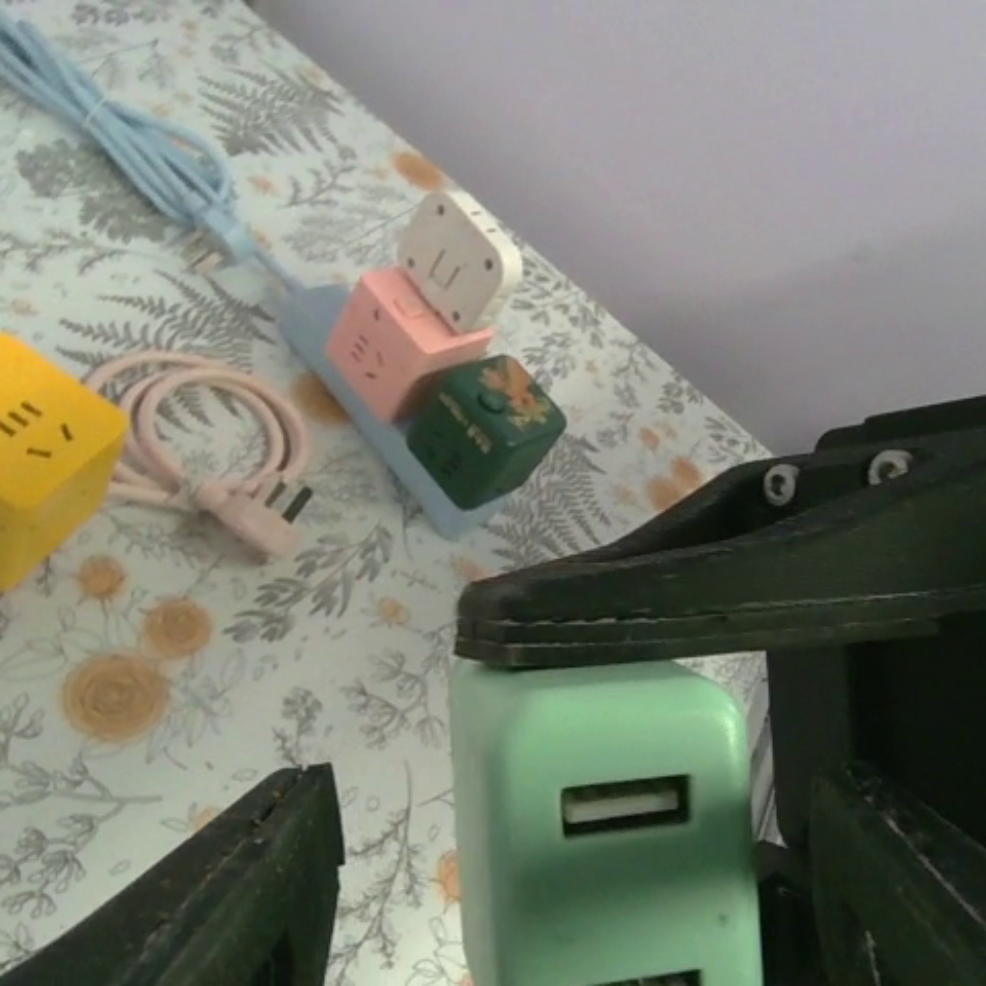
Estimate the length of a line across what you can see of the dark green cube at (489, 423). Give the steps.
Real span ≈ 7.5 cm
Edge pixels: (431, 473), (537, 383)
Apparent span = √((537 - 431)² + (473 - 383)²) = 139 px
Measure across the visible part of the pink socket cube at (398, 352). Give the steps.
Real span ≈ 6.4 cm
Edge pixels: (365, 402), (429, 306)
Apparent span = √((429 - 365)² + (402 - 306)²) = 115 px
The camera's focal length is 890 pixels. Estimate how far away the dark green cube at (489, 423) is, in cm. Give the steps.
Distance = focal length × real span / apparent span = 890 × 7.5 / 139 = 48.0 cm
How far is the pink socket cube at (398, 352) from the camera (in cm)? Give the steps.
Distance = focal length × real span / apparent span = 890 × 6.4 / 115 = 49.5 cm
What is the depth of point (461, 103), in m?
0.767
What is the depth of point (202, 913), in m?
0.063
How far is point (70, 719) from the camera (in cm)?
34.6
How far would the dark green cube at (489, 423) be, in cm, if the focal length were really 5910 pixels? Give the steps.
Distance = focal length × real span / apparent span = 5910 × 7.5 / 139 = 318.9 cm
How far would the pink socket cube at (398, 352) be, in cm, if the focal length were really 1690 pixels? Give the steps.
Distance = focal length × real span / apparent span = 1690 × 6.4 / 115 = 94.1 cm
